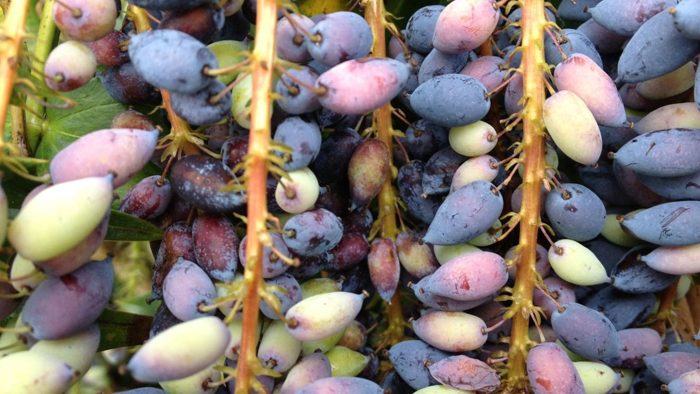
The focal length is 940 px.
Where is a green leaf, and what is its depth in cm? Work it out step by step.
Position in the image: (77, 118)
Endpoints: (36, 154), (108, 94)
Span in the image = √((108 − 36)² + (154 − 94)²) = 94 px
Real span ≈ 1.3 cm
Depth = focal length × real span ÷ span in the image = 940 × 1.3 ÷ 94 = 13.0 cm
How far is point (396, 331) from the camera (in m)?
0.12
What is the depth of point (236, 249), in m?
0.11
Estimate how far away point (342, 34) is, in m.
0.10
